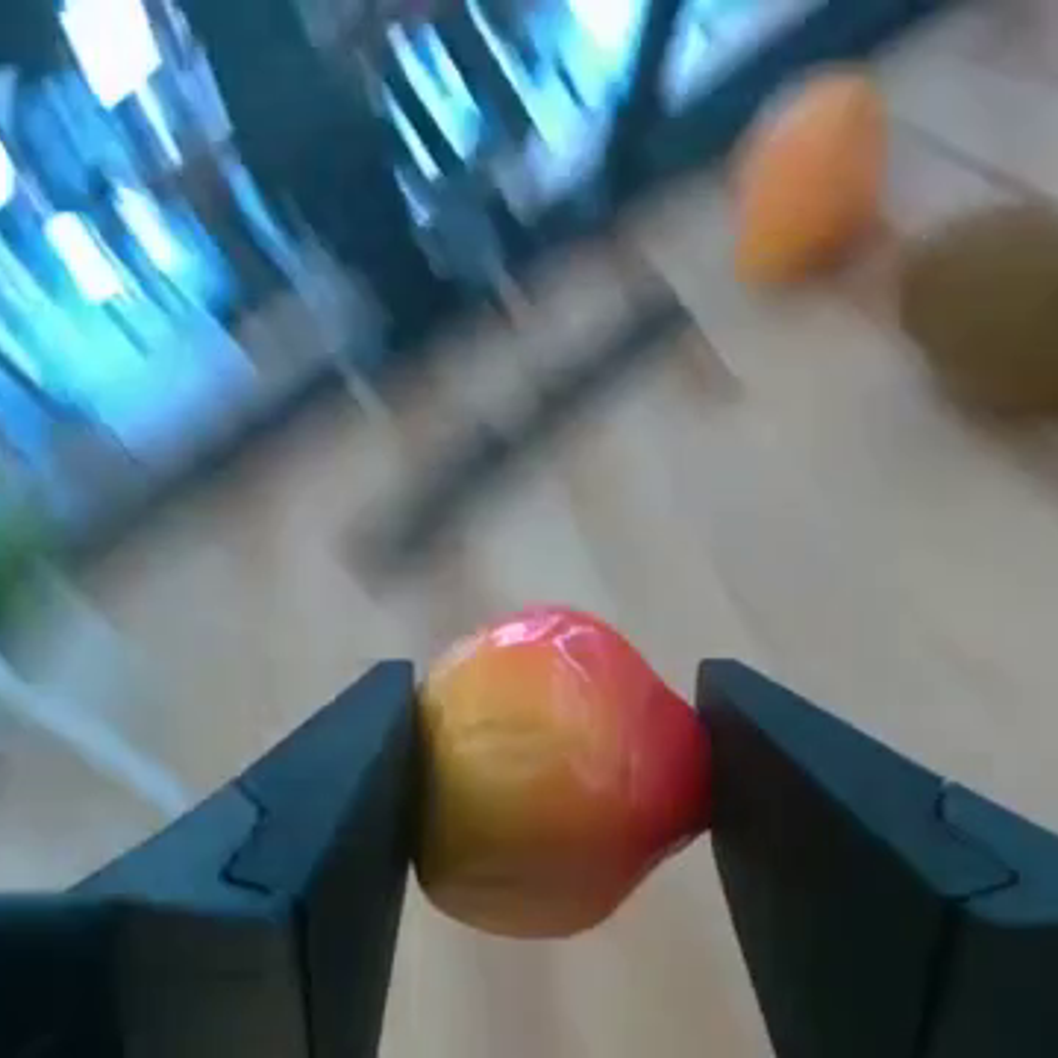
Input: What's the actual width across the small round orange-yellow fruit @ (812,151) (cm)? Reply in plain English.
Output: The width of the small round orange-yellow fruit @ (812,151) is 6.0 centimetres.
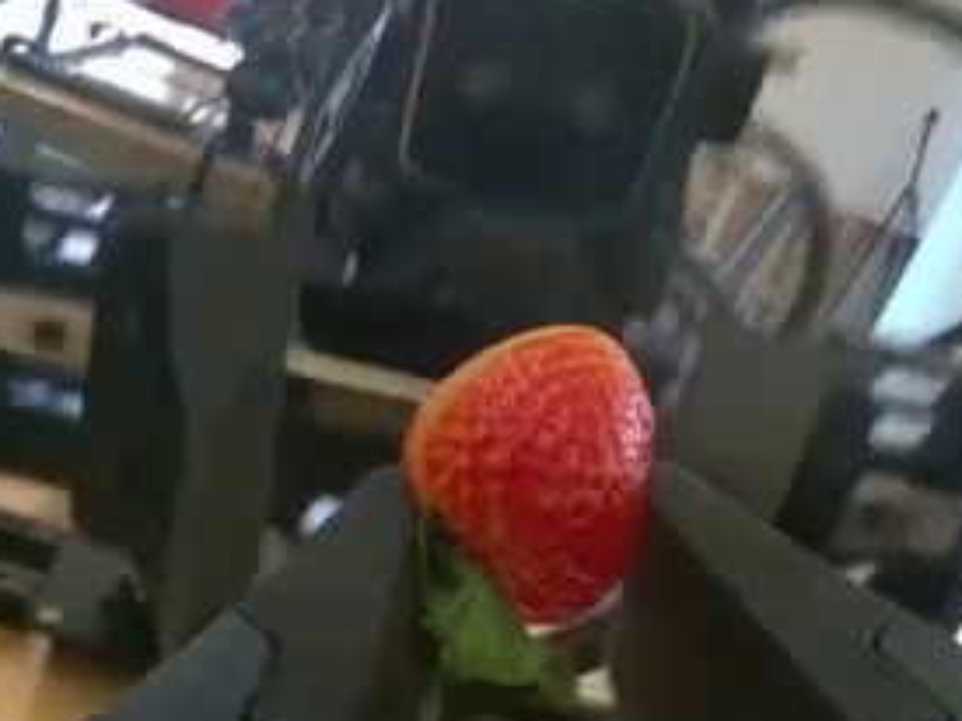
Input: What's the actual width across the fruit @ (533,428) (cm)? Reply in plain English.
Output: The width of the fruit @ (533,428) is 2.1 centimetres.
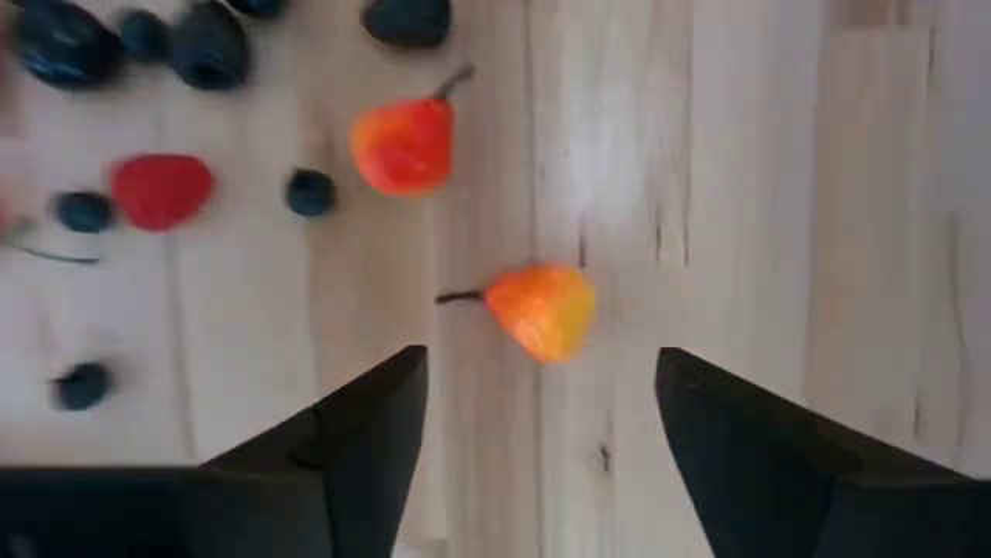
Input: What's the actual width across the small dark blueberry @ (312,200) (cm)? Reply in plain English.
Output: The width of the small dark blueberry @ (312,200) is 1.4 centimetres.
